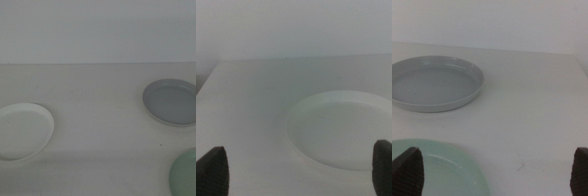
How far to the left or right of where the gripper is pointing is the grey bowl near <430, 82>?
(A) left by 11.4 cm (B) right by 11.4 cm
A
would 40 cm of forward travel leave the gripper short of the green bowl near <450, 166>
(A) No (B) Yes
A
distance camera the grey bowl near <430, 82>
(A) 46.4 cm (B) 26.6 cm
A
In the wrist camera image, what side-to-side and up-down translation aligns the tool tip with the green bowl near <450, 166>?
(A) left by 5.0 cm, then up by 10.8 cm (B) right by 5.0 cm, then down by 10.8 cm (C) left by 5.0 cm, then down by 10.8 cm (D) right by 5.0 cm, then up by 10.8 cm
C
